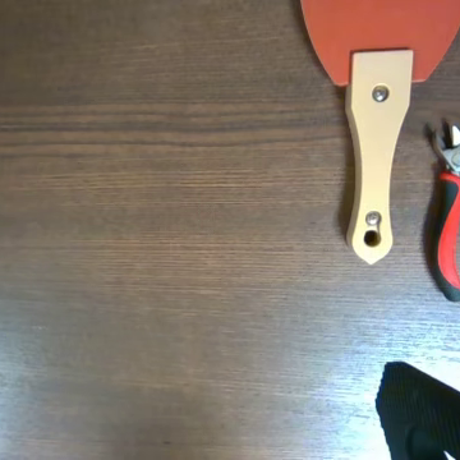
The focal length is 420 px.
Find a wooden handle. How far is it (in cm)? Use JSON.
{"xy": [377, 96], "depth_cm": 25.3}
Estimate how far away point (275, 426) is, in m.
0.31
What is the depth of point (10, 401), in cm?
34.1
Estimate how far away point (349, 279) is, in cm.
28.4
